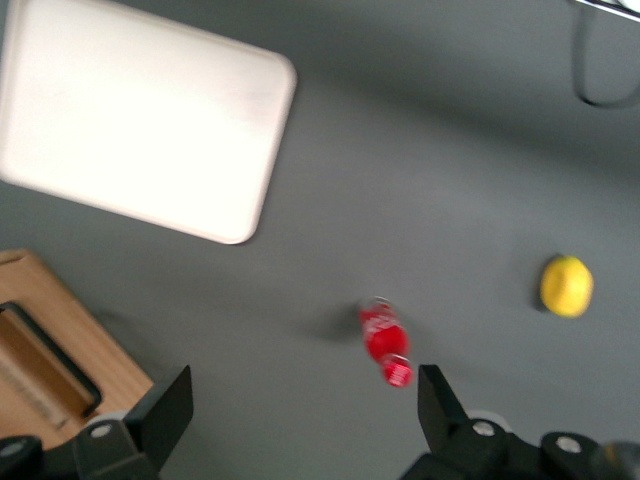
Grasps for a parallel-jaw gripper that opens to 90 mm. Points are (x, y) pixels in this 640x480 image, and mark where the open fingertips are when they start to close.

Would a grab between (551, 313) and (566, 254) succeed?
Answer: Yes

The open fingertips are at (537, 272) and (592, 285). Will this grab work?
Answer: Yes

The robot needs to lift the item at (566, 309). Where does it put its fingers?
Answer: [[534, 282], [591, 286]]

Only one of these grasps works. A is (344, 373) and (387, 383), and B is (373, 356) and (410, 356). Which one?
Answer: B

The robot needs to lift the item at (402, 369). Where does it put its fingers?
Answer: [[371, 368], [414, 354]]

